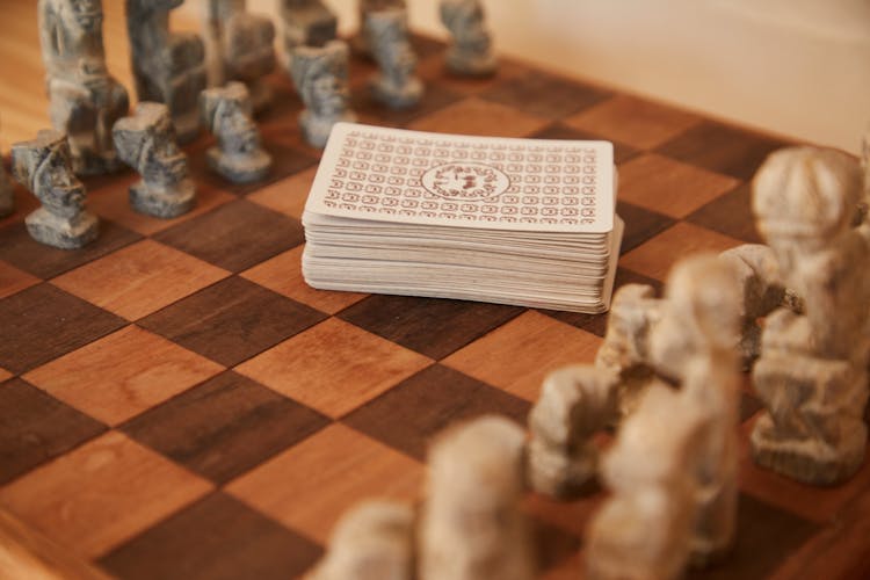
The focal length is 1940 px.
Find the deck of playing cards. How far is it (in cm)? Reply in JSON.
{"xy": [463, 218], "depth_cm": 54.6}
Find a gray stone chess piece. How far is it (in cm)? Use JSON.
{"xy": [53, 191], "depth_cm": 57.8}
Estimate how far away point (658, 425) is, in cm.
42.4
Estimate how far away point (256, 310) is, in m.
0.554
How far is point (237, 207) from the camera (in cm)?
61.1
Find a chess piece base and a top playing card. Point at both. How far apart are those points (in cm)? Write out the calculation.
Chess piece base: at (62, 229), depth ≈ 58.4 cm
Top playing card: at (465, 181), depth ≈ 56.9 cm
Gap in the image plane ≈ 12.2 cm
Depth gap = 58.4 - 56.9 = 1.5 cm
Straight-line distance = √(gap in the image plane² + depth gap²) = √(12.2² + 1.5²) = 12.3 cm
